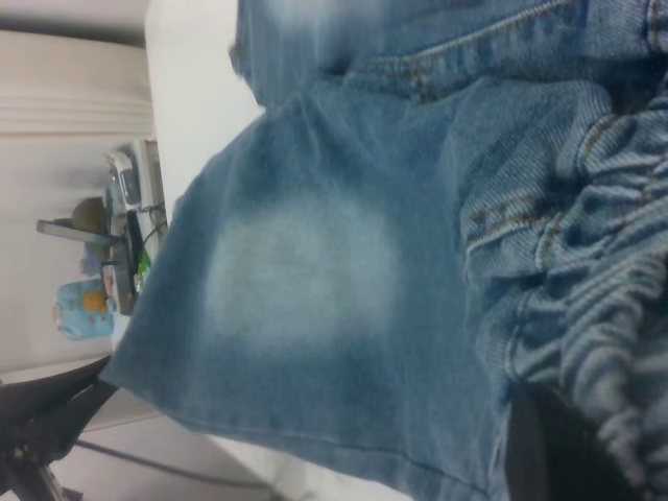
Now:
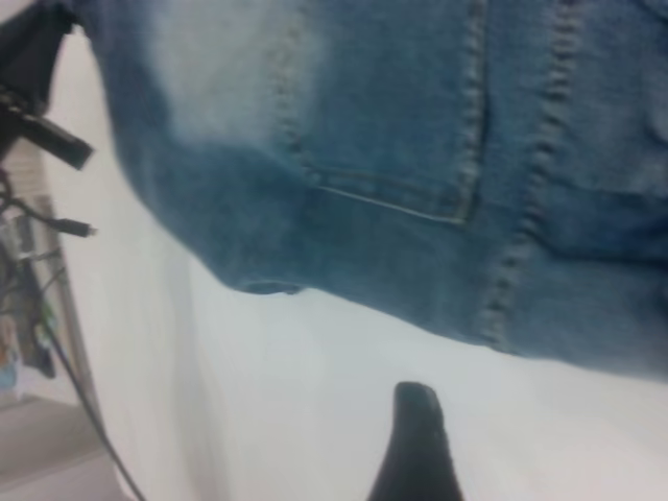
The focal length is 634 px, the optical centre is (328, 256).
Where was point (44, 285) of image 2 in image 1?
[145, 237]
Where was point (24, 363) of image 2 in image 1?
[121, 313]
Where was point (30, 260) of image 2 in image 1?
[136, 212]
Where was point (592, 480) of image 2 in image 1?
out of view
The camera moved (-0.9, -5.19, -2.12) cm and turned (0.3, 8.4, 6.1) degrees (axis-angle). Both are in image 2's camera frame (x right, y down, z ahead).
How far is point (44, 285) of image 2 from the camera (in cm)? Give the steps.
In image 1: (145, 237)
Lens distortion: small
Corrected for the turn = (145, 237) rotated by (-0.3, -8.4, -6.1) degrees = (38, 265)
Disparity in y = 265 - 285 = -20 px
Pixels from centre = 265 - 256 = 9 px
Depth = (focal length × move down - pixels from centre × move ahead) / disparity = (634 × (-5.19) - 9 × (-2.12)) / (-20) = (-3290.46 - (-19.08)) / (-20) = -3271.38 / (-20) = 163.6 cm
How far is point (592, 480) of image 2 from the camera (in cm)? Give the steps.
In image 1: out of view, so can't triangulate
Estimated depth ≈ 24.6 cm
